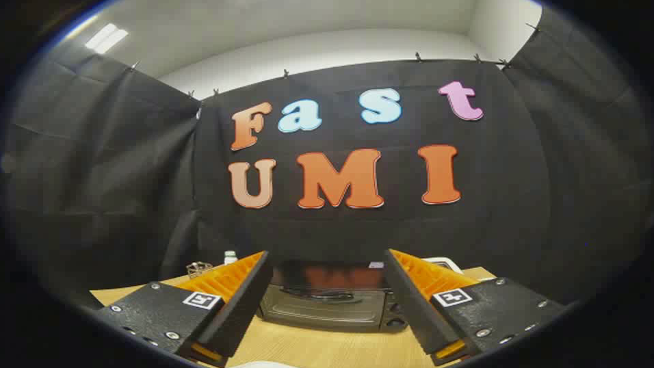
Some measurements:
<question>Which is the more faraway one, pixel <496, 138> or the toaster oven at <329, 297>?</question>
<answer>Pixel <496, 138></answer>
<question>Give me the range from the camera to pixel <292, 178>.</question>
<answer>About 1.055m</answer>
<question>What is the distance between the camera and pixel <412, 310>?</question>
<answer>About 0.086m</answer>
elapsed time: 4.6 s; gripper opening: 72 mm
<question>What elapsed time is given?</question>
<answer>The elapsed time given is 4.6 s.</answer>
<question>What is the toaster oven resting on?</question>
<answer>The toaster oven is resting on a light wooden table.</answer>
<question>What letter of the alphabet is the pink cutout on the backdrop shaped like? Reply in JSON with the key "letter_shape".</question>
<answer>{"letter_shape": "t"}</answer>
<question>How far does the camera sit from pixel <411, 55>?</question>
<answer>About 1.478m</answer>
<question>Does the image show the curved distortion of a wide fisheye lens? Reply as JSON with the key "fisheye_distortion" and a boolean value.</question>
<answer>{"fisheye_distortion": true}</answer>
